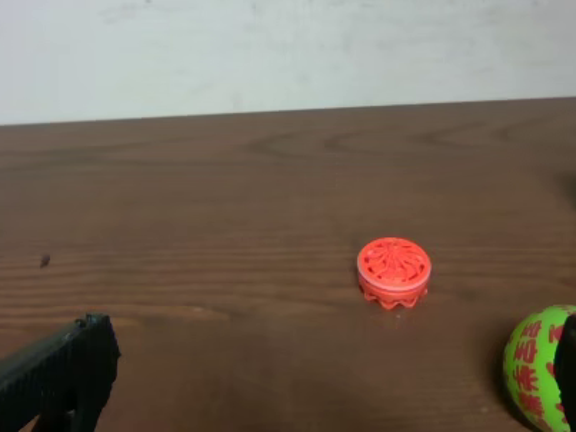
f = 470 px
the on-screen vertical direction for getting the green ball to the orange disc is up
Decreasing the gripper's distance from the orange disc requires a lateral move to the right.
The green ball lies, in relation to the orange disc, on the right side of it in the image.
